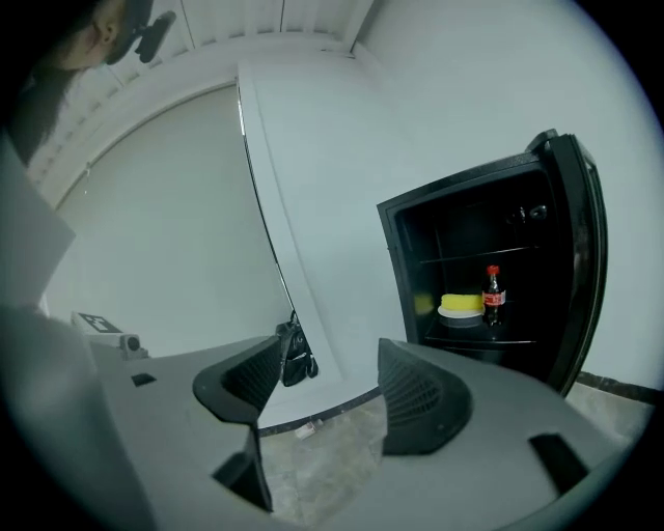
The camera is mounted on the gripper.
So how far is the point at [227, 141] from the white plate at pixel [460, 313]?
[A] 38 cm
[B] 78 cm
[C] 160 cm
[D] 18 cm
[C] 160 cm
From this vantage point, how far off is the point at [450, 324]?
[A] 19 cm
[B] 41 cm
[B] 41 cm
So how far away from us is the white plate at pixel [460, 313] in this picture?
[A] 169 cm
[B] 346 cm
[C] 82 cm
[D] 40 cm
[D] 40 cm
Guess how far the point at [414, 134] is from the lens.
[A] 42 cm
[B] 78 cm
[B] 78 cm
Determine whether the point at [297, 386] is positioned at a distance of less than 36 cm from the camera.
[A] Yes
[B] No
[B] No
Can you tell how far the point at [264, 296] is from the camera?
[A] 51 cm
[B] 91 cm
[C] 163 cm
[B] 91 cm
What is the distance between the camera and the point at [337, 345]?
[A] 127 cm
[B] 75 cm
[B] 75 cm
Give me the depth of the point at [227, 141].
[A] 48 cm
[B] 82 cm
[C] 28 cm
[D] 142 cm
[B] 82 cm
